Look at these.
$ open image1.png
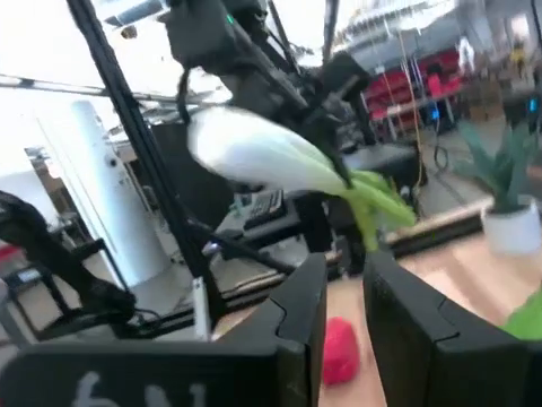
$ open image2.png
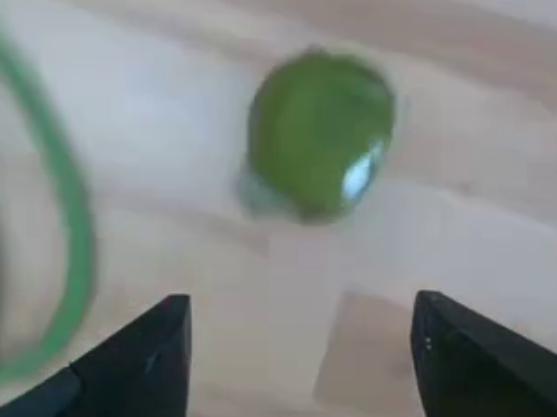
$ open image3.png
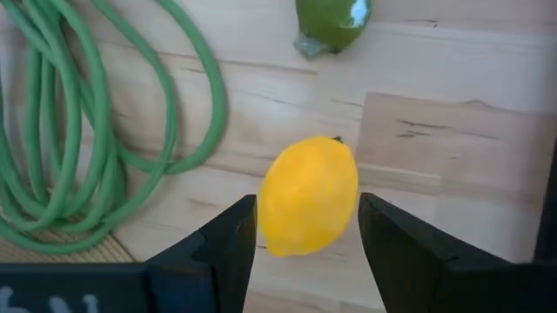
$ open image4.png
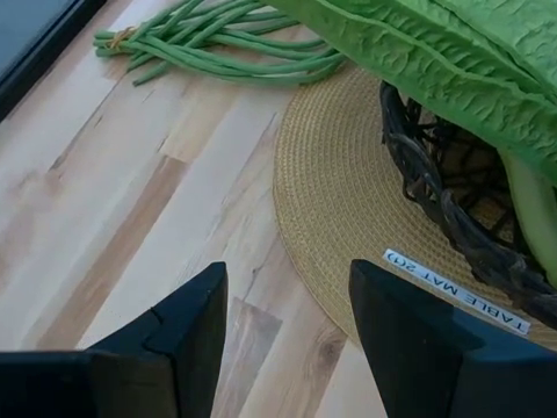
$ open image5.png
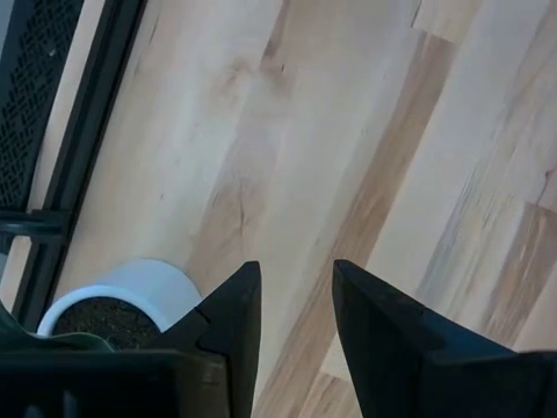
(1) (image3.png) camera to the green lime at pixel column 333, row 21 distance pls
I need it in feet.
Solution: The image puts the green lime at pixel column 333, row 21 at a depth of 0.5 ft.
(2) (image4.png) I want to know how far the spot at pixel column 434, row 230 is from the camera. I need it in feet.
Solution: The scene depth at the spot at pixel column 434, row 230 is 0.9 ft.
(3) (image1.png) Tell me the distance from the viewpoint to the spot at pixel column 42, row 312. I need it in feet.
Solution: Looking through the camera, the spot at pixel column 42, row 312 is about 13.3 ft away.
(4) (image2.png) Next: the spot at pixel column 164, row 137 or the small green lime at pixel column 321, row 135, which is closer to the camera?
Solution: Between the spot at pixel column 164, row 137 and the small green lime at pixel column 321, row 135, the one closer to the camera is the small green lime at pixel column 321, row 135.
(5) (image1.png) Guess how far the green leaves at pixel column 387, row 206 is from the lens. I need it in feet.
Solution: The green leaves at pixel column 387, row 206 are at a depth of 1.3 ft.
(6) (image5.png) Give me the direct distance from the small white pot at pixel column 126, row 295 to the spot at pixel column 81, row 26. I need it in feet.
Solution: In the real scene, the small white pot at pixel column 126, row 295 and the spot at pixel column 81, row 26 are separated by 0.7 ft, point to point.
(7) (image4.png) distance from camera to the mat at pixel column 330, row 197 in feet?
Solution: The z-distance from the camera to the mat at pixel column 330, row 197 is 1.0 ft.
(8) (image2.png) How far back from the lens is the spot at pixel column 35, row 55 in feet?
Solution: The camera sees the spot at pixel column 35, row 55 at a depth of 0.7 ft.
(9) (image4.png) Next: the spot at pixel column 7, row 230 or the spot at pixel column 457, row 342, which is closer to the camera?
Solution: The spot at pixel column 7, row 230 and the spot at pixel column 457, row 342 differ in depth, and the closer of them is the spot at pixel column 457, row 342.
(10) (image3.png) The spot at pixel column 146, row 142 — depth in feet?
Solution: The distance from the camera to the spot at pixel column 146, row 142 is 0.7 ft.
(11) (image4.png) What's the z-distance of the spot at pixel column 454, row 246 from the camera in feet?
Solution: Relative to the camera, the spot at pixel column 454, row 246 sits at a depth of 0.9 ft.
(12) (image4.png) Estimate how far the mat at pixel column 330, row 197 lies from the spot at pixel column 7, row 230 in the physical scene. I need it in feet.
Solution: The vector from the spot at pixel column 7, row 230 to the mat at pixel column 330, row 197 has a length of 1.0 ft.
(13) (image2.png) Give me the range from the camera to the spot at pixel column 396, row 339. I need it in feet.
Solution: The spot at pixel column 396, row 339 appears at a camera distance of 0.7 ft.
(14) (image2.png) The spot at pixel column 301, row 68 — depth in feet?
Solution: Along the camera's viewing axis, the spot at pixel column 301, row 68 is 0.6 ft out.
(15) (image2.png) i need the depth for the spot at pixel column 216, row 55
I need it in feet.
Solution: The distance between the lens and the spot at pixel column 216, row 55 is 0.7 ft.
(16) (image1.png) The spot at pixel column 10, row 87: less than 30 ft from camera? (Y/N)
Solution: Y
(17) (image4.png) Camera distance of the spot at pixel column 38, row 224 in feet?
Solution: In camera coordinates, the spot at pixel column 38, row 224 has a depth of 1.1 ft.
